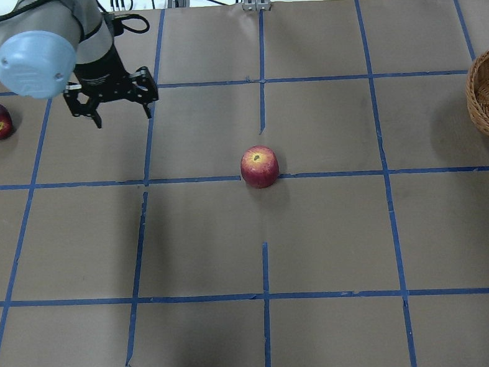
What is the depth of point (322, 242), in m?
0.823
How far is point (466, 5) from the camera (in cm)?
104.0
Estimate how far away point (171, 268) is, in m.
0.819
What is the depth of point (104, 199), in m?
0.884
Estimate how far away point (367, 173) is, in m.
0.872
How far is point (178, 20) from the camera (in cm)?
107.6
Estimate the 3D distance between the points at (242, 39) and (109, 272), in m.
0.607
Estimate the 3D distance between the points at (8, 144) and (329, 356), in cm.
79.5
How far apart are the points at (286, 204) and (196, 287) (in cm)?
23.6
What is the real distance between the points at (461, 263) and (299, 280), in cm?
29.8
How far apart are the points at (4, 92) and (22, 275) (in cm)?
44.7
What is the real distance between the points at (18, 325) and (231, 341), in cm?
39.1
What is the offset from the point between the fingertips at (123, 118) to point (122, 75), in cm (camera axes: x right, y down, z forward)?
3.0, -5.2, -10.7
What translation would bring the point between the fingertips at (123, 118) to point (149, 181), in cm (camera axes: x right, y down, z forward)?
2.2, 11.5, 10.3
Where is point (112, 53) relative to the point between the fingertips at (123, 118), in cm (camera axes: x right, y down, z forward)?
2.5, -7.5, -14.4
